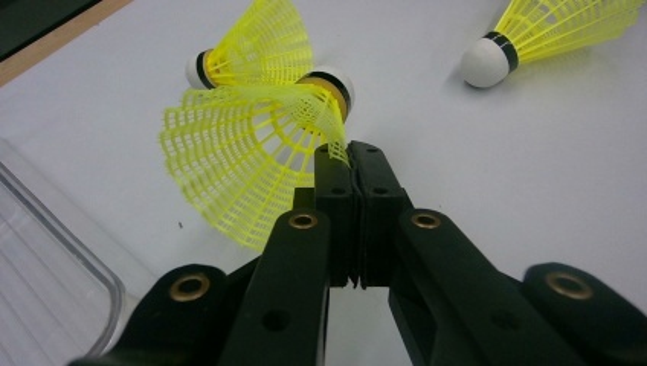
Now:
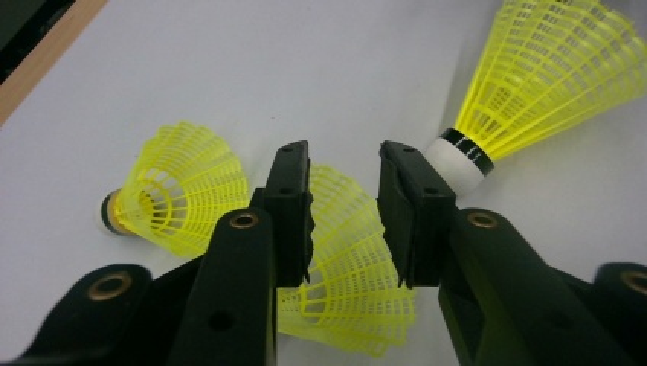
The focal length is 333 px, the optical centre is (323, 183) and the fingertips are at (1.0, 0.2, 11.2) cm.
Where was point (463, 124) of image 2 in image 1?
[504, 29]
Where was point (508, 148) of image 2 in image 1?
[534, 55]
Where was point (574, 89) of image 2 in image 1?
[591, 16]
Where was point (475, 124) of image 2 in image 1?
[513, 31]
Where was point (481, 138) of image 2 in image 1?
[516, 43]
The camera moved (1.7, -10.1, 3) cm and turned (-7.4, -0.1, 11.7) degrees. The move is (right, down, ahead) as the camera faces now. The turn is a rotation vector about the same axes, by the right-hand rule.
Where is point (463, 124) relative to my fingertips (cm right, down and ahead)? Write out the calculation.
In image 1: (504, 29)
Lens distortion: small
Without the rotation = (504, 29) rotated by (7.4, 0.1, -11.7) degrees = (477, -64)
Disparity in y = -64 - 124 = -188 px
Pixels from centre = -64 - 183 = -247 px
Depth = (focal length * move down - pixels from centre * move ahead) / disparity = (333 * (-10.1) - (-247) * 3) / (-188) = (-3363.3 - (-741)) / (-188) = -2622.3 / (-188) = 13.9 cm
Right of the camera = (x - centre x) * depth / focal length = (463 - 323) * 13.9 / 333 = 5.8 cm
Down from the camera = (y - centre y) * depth / focal length = (124 - 183) * 13.9 / 333 = -2.5 cm
From the fingertips = (right, down, depth) - fingertips = (5.8, -2.5, 13.9) - (1.0, 0.2, 11.2) = (4.8, -2.7, 2.7) cm
If I closed now, would that point be between the fingertips? no
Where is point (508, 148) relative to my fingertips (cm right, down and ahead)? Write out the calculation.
In image 1: (534, 55)
Lens distortion: small
Without the rotation = (534, 55) rotated by (7.4, 0.1, -11.7) degrees = (513, -42)
Disparity in y = -42 - 148 = -190 px
Pixels from centre = -42 - 183 = -225 px
Depth = (focal length * move down - pixels from centre * move ahead) / disparity = (333 * (-10.1) - (-225) * 3) / (-190) = (-3363.3 - (-675)) / (-190) = -2688.3 / (-190) = 14.1 cm
Right of the camera = (x - centre x) * depth / focal length = (508 - 323) * 14.1 / 333 = 7.8 cm
Down from the camera = (y - centre y) * depth / focal length = (148 - 183) * 14.1 / 333 = -1.5 cm
From the fingertips = (right, down, depth) - fingertips = (7.8, -1.5, 14.1) - (1.0, 0.2, 11.2) = (6.8, -1.7, 2.9) cm
If I closed now, would that point be between the fingertips? no
